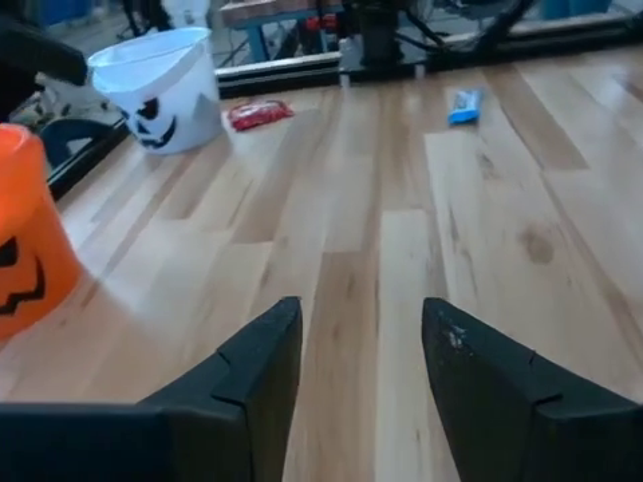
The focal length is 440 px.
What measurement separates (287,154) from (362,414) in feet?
1.067

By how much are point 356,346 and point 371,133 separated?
29.9 centimetres

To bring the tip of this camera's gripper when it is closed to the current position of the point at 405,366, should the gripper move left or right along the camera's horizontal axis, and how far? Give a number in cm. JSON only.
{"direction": "right", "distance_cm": 3.5}

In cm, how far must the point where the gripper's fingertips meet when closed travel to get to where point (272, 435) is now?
4.5

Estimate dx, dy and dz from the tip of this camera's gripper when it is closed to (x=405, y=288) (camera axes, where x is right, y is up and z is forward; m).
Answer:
(0.044, -0.012, 0.179)

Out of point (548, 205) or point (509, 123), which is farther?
point (509, 123)

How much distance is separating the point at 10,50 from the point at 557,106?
48.2 cm

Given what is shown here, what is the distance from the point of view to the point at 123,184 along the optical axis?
0.496 m

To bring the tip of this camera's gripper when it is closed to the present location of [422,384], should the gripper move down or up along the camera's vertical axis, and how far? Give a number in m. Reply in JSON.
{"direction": "down", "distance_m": 0.056}

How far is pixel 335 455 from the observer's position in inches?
8.11

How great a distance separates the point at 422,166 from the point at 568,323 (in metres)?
0.211

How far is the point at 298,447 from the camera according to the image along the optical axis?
0.698 feet

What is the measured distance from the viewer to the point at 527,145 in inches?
16.14

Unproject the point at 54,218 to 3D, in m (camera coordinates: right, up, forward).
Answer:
(-0.205, 0.017, 0.334)

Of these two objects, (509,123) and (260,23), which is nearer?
(509,123)

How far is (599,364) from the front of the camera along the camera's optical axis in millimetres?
219

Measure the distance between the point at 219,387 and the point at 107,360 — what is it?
258 mm

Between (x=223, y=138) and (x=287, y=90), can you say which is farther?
(x=287, y=90)

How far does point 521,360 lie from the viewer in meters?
0.072

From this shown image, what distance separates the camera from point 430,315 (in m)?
0.099

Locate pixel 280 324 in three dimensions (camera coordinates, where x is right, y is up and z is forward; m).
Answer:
(-0.008, -0.016, 0.085)

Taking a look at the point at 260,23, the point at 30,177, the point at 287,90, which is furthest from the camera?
the point at 260,23

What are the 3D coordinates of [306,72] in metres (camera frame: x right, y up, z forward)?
(-0.023, 0.254, 0.657)

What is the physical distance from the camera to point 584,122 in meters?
0.426

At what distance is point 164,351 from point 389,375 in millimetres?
145

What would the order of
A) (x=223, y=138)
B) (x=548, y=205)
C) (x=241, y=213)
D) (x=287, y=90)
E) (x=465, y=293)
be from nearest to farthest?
(x=465, y=293)
(x=548, y=205)
(x=241, y=213)
(x=223, y=138)
(x=287, y=90)

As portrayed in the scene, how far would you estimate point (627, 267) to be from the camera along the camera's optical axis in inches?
10.54
